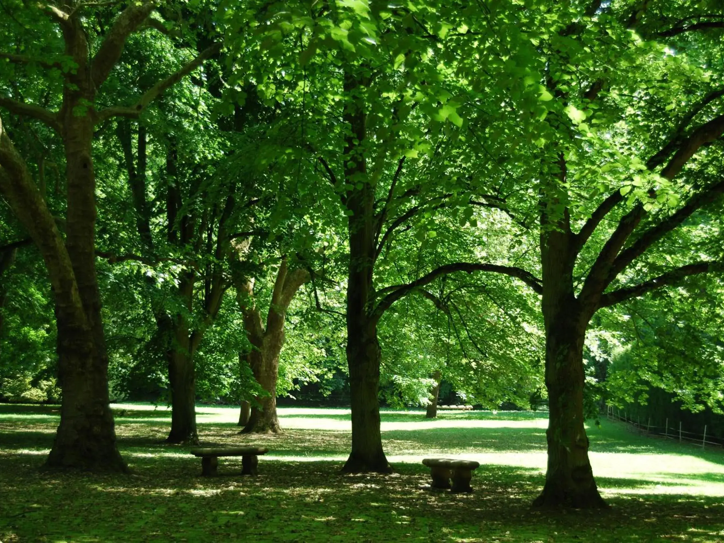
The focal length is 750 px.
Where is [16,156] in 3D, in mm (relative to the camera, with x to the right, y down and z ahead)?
(-4970, -1661, 10723)

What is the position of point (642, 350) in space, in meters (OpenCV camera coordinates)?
(4.56, 1.29, 12.17)

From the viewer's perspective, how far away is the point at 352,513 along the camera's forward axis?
9.36 meters

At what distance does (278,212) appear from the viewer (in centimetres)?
814

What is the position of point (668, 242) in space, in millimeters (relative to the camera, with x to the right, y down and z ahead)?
(5211, -499, 12708)

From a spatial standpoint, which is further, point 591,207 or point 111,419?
point 591,207

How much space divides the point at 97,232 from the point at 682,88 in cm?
1083

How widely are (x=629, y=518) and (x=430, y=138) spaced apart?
18.2 ft

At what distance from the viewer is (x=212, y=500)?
9.90 m

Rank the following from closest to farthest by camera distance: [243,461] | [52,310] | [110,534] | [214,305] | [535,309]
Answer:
[110,534], [243,461], [535,309], [214,305], [52,310]

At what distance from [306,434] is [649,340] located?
18092 millimetres

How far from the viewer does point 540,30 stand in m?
7.32

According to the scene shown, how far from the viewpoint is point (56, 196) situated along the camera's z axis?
619 inches

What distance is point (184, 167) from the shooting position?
18811mm

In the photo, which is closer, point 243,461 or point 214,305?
point 243,461

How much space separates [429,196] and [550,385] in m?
3.06

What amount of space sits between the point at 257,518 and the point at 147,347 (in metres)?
11.0

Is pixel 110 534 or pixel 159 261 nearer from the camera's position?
pixel 110 534

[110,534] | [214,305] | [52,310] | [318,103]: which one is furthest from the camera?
[52,310]

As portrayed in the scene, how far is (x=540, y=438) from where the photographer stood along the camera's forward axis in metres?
32.0

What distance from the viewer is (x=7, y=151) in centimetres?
1058

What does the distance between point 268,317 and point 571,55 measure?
19969mm

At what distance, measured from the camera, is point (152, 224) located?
66.2 ft
